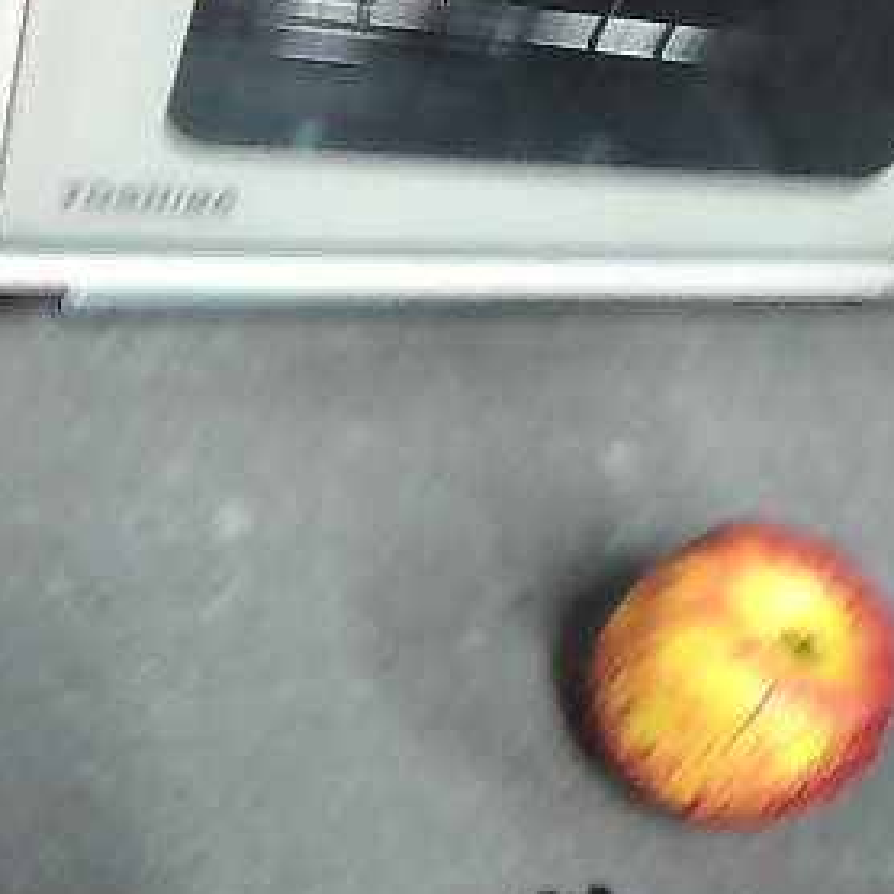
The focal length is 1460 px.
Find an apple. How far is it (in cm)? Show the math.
Position in the image: (750, 657)
Edge pixels: (637, 788), (858, 568)
Span in the image = sqrt((858 - 637)^2 + (788 - 568)^2) = 312 px
True span: about 8.0 cm
Depth = focal length * true span / span in the image = 1460 * 8.0 / 312 = 37.4 cm
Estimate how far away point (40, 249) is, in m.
0.357
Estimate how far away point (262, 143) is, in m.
0.355
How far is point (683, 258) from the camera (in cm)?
46.3
